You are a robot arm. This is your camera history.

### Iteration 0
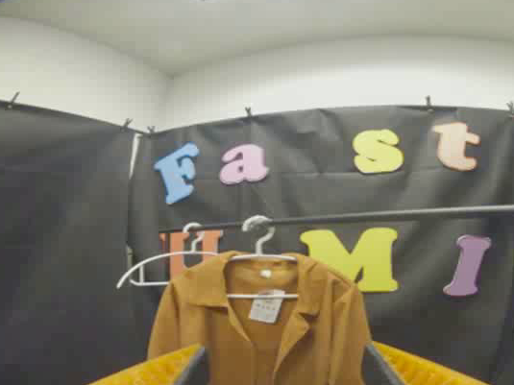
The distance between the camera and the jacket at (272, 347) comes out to 50 cm.
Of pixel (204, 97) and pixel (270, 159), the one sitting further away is pixel (204, 97).
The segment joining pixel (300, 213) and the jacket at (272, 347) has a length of 65 cm.
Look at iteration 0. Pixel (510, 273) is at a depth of 71 cm.

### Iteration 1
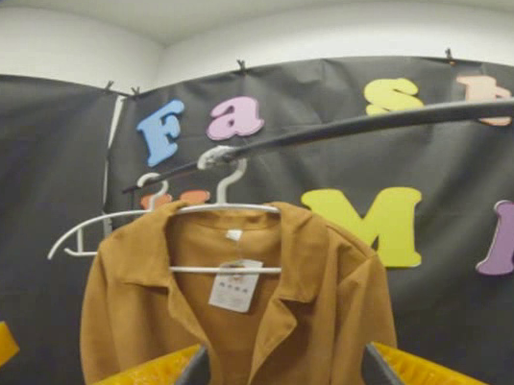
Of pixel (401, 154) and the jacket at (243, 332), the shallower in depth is the jacket at (243, 332).
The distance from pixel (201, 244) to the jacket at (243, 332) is 14 cm.

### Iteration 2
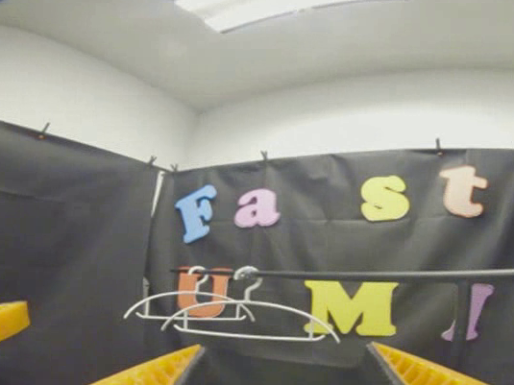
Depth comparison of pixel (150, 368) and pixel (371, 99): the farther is pixel (371, 99).
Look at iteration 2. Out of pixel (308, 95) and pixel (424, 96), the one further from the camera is pixel (308, 95).
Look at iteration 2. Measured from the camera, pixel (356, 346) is 87 cm away.
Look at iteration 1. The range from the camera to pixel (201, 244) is 35 cm.
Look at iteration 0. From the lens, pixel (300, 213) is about 109 cm away.
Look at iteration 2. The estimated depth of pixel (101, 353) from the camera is 102 cm.
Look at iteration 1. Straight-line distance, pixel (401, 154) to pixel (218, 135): 59 cm.
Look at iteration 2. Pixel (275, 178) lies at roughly 127 cm from the camera.
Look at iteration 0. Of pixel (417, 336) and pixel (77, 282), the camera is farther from pixel (77, 282).
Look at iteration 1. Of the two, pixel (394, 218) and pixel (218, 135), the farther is pixel (218, 135).
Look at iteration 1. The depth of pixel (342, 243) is 30 cm.
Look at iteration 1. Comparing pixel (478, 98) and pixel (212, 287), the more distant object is pixel (478, 98).
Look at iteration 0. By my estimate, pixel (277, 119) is 119 cm from the camera.
